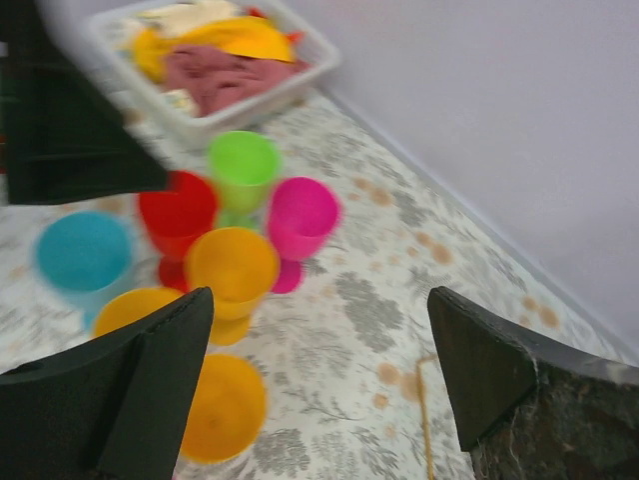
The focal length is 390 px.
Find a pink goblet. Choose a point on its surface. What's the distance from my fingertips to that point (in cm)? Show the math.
Where the fingertips would meet: pixel (321, 293), depth ≈ 14.9 cm
Pink goblet: pixel (305, 214), depth ≈ 50.1 cm
Forward = object depth - fingertip depth = 50.1 - 14.9 = 35.2 cm
Right of the fingertips ≈ -2.2 cm
Down from the fingertips ≈ -5.7 cm
Distance = sqrt(forward^2 + right^2 + down^2) = sqrt(35.2^2 + (-2.2)^2 + (-5.7)^2) = 35.7 cm
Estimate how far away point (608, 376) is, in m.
0.063
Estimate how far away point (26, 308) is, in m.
0.457
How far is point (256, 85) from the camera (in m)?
0.588
